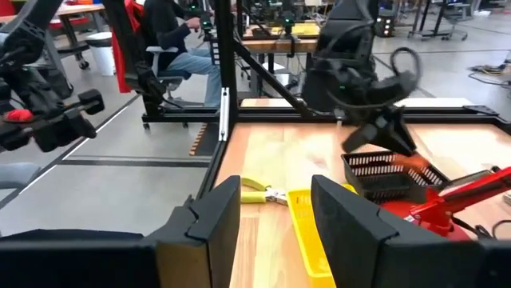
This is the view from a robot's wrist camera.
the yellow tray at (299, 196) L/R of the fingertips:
right
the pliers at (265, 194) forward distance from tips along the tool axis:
13in
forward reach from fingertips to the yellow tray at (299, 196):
11in
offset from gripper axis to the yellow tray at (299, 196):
2in right, 7in down
